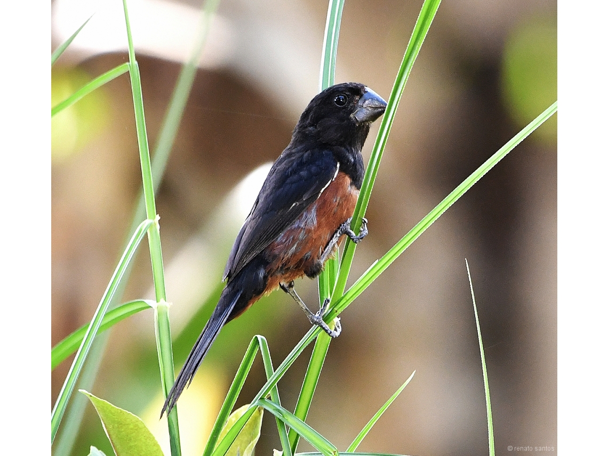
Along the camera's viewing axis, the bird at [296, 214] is 28.1 centimetres out.
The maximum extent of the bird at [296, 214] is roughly 12.2 centimetres.
